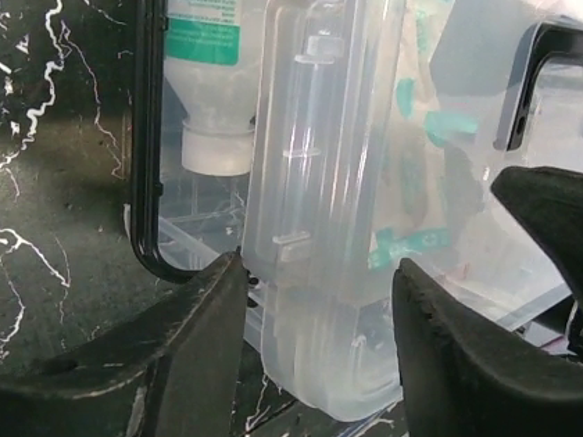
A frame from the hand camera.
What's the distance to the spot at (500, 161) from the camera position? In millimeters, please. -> It's about 171 mm away.
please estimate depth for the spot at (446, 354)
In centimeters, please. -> The depth is 8.1 cm.
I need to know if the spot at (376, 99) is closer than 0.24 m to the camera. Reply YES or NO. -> YES
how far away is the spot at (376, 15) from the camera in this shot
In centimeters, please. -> About 12.1 cm.
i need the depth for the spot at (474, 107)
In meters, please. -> Looks like 0.152 m.
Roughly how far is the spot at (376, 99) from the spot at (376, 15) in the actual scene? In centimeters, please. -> They're about 1.9 cm apart.
